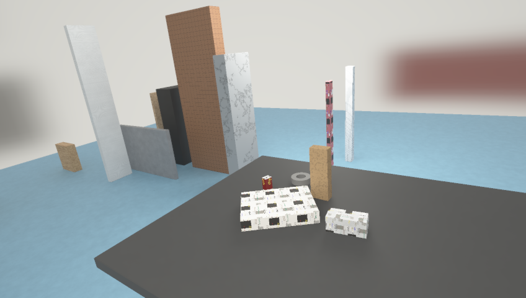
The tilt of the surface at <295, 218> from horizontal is 90 degrees.
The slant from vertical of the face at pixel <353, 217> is 88 degrees.
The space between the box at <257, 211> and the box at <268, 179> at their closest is 2.6 cm.
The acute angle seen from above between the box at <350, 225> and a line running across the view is 25 degrees.
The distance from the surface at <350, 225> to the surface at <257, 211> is 23.2 cm.
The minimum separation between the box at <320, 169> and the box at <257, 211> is 0.7 cm.
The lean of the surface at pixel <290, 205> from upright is 90 degrees.
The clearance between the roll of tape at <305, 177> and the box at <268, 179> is 8.3 cm.
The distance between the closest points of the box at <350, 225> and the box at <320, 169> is 10.5 cm.
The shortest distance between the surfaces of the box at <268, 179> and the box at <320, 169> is 12.1 cm.
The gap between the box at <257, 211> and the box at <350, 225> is 2.2 cm.
